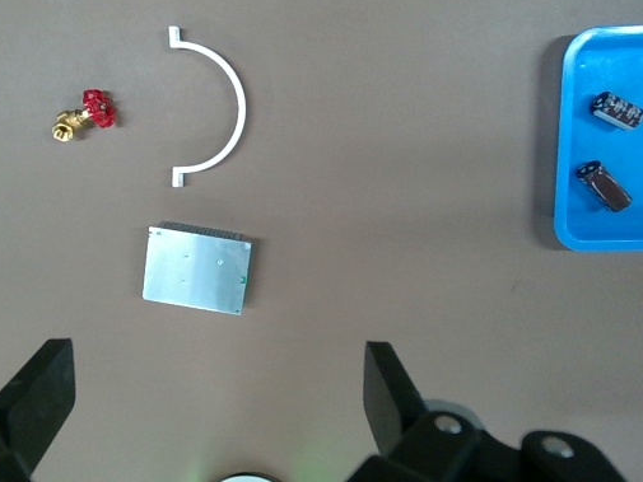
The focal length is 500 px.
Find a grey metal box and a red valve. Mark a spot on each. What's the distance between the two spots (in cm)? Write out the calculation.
Grey metal box: pixel (196, 268), depth: about 62.3 cm
Red valve: pixel (97, 103), depth: about 59.5 cm
Difference in the image plane: about 23.6 cm
Depth difference = 62.3 - 59.5 = 2.8 cm
Total distance = sqrt(difference in the image plane^2 + depth difference^2) = sqrt(23.6^2 + 2.8^2) = 23.8 cm
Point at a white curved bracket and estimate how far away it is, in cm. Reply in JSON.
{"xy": [176, 43], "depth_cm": 60.1}
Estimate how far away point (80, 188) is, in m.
0.657
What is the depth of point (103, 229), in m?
0.664
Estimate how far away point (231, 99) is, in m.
0.624
